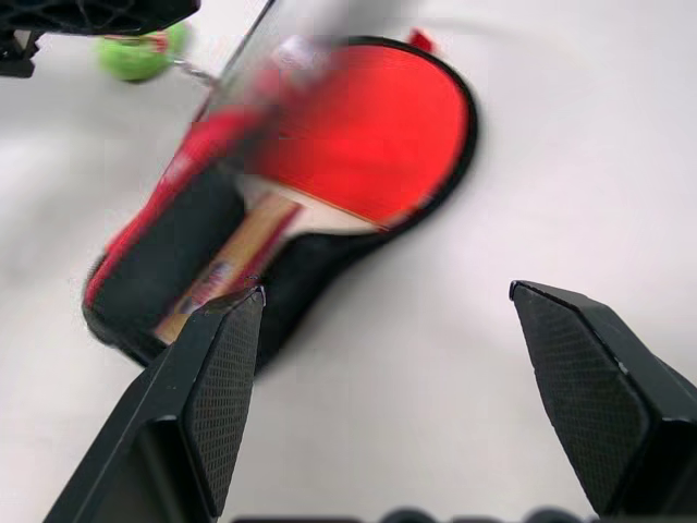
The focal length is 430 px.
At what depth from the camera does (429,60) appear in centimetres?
29.0

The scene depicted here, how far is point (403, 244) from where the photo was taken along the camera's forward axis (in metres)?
0.243

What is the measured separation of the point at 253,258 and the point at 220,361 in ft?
0.500

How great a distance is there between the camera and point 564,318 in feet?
0.263

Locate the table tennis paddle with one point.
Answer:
[370,119]

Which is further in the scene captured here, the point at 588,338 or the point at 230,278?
the point at 230,278

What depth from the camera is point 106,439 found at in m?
0.058

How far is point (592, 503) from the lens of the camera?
7.1 centimetres

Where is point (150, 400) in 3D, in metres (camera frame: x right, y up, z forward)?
(-0.028, -0.020, 0.062)

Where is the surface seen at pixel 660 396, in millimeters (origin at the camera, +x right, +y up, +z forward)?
(45, -19, 61)

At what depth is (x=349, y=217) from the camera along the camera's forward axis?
24.7 cm

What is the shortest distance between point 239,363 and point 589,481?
0.216ft

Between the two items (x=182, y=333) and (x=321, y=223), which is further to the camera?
(x=321, y=223)

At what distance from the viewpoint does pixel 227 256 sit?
222 mm

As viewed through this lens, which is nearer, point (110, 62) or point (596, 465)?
point (596, 465)

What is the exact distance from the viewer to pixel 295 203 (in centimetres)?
24.3

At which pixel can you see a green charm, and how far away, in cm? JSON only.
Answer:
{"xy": [137, 56], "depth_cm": 31.5}

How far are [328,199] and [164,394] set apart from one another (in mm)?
197

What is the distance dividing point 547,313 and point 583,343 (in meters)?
0.015
